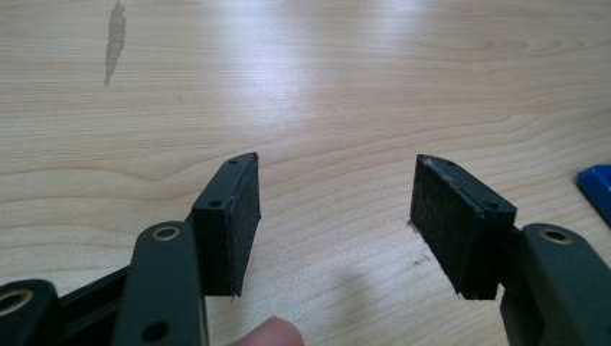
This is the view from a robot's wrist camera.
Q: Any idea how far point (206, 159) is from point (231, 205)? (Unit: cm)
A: About 7.4 centimetres.
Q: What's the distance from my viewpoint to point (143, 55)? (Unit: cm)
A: About 17.9 centimetres.
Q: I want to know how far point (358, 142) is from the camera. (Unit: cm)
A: About 16.7 centimetres.
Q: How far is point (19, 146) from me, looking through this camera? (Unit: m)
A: About 0.127 metres.
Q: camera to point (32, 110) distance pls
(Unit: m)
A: About 0.140 metres.
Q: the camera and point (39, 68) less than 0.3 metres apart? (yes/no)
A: Yes.
